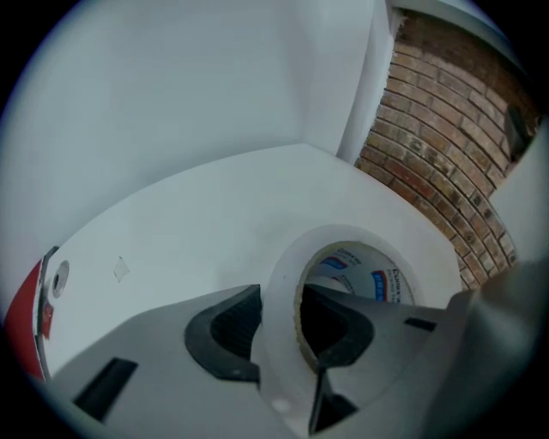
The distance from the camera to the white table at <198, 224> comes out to 17.2 cm.
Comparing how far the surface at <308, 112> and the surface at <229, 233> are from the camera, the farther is the surface at <308, 112>.
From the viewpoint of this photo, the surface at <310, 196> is 23.8 cm away.
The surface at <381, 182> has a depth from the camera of 45.2 cm.
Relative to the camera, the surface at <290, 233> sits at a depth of 18.5 cm.
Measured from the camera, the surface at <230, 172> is 25.3 cm away.
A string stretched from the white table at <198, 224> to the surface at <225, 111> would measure 25.6 cm.
